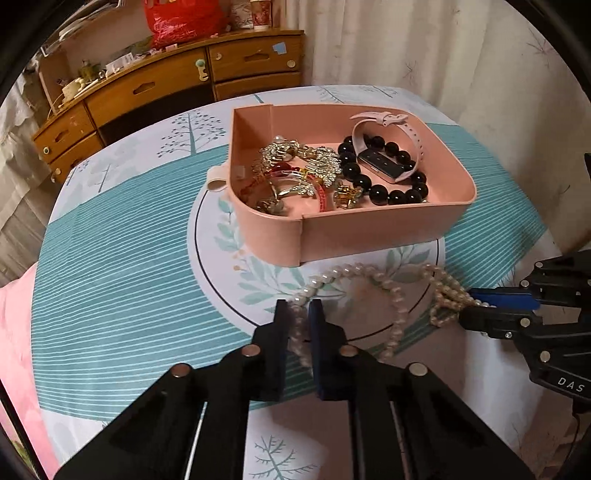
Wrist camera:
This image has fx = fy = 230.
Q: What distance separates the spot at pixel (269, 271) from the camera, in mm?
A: 142 mm.
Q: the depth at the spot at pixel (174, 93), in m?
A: 0.582 m.
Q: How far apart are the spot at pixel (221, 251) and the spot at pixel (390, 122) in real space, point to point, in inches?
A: 6.2 in.
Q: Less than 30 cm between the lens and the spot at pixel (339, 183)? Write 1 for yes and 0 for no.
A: 1
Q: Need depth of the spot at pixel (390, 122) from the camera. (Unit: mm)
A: 142 mm.
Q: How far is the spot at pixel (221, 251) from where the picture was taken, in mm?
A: 149 mm.
